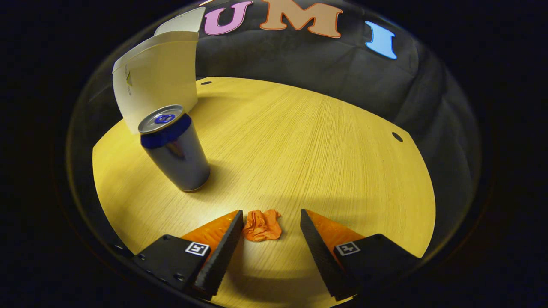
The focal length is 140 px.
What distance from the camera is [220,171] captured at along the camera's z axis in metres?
0.20

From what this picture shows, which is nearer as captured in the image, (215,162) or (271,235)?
(271,235)

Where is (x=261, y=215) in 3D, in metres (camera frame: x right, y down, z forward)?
(-0.010, 0.062, 0.153)

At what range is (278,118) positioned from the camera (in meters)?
0.32

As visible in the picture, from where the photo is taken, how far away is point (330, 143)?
0.28 m

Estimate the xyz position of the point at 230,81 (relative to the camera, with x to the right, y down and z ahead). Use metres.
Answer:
(-0.192, -0.468, 0.543)

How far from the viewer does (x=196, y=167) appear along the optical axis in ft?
0.50

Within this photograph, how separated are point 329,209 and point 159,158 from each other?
0.707 ft

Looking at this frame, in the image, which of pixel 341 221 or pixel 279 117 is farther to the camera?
pixel 279 117

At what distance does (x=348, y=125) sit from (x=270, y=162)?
28.3cm

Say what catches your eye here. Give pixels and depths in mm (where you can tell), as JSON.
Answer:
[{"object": "bin", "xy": [156, 81]}, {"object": "wooden table", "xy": [308, 141], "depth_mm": 270}, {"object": "blue pop can", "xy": [175, 147], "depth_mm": 113}, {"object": "crumpled orange paper", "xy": [262, 225], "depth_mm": 143}]

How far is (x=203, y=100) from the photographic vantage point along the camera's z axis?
14.96 inches

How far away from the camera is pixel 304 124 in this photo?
315 mm

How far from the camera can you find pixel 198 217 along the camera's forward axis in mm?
152

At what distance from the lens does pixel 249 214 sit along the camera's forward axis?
15.3 centimetres

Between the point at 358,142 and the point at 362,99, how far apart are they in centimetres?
43.0

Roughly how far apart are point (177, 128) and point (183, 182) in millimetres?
82
